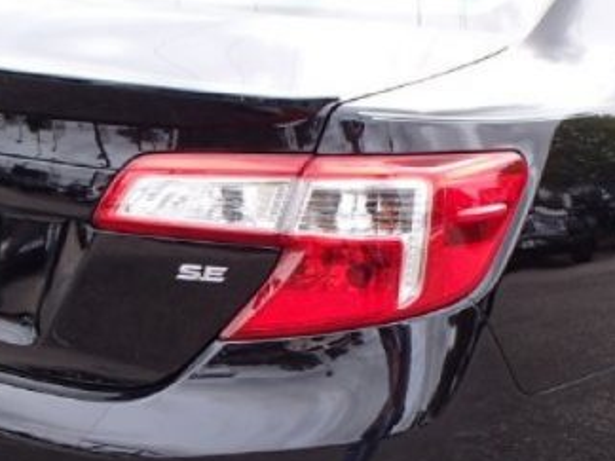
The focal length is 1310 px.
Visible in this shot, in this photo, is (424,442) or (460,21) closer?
(424,442)

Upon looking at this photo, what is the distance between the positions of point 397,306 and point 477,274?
12 cm

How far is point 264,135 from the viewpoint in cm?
170

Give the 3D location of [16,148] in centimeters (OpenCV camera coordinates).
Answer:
(-40, -11, 181)

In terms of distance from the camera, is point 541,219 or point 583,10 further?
point 583,10

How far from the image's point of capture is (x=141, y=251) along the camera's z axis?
1.75 metres

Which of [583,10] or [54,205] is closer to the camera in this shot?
[54,205]

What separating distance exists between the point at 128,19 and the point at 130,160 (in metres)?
0.41

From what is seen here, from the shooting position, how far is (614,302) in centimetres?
198

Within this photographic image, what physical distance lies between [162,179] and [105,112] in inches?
4.8

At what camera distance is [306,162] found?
1.68m

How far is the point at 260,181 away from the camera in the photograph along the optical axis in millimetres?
1693

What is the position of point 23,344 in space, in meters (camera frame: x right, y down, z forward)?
(-0.40, 0.16, 1.85)

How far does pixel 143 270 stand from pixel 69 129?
215mm

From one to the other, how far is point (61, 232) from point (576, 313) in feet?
2.43

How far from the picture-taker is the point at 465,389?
5.66ft

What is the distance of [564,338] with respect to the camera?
1879 mm

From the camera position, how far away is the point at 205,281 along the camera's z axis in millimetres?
1724

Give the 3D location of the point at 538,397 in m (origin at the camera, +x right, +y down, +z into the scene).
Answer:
(0.33, 0.24, 1.84)

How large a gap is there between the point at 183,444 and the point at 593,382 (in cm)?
64

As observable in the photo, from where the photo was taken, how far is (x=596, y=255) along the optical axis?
76.0 inches
